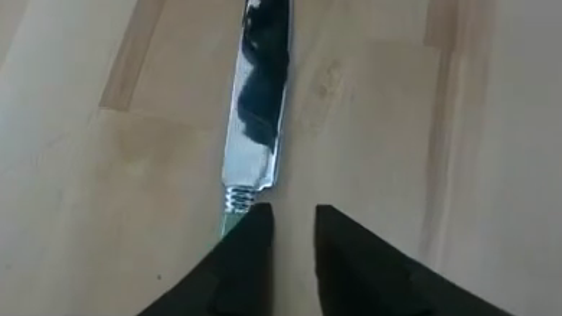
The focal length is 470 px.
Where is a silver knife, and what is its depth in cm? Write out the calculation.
Position in the image: (262, 64)
Opposite edges: (236, 70), (287, 77)
Size in the image = sqrt((287 - 236)**2 + (77 - 70)**2) = 51 px
True size ~ 1.8 cm
Depth = focal length * true size / size in the image = 470 * 1.8 / 51 = 16.6 cm
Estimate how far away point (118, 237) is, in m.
0.155
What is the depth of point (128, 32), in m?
0.178
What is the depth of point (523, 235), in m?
0.143
